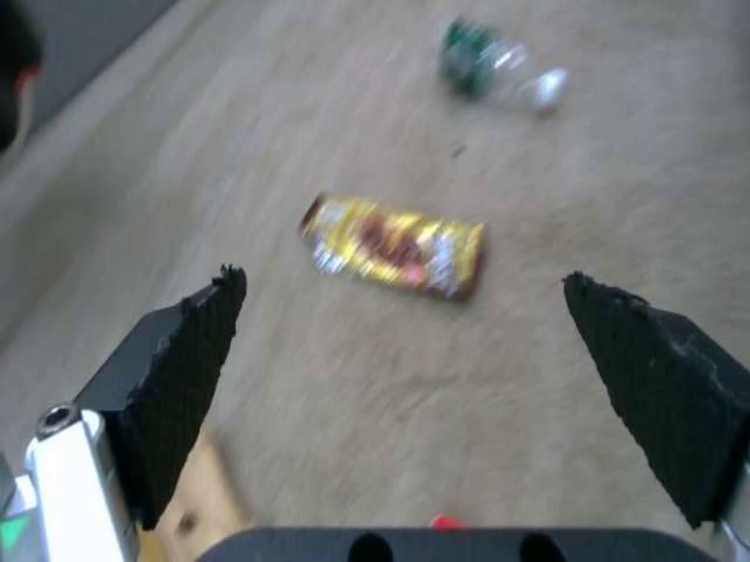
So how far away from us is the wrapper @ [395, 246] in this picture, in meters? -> approx. 0.408 meters
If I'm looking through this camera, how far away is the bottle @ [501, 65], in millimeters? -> approx. 473 millimeters
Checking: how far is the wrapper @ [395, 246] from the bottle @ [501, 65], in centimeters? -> approx. 23.0 centimeters
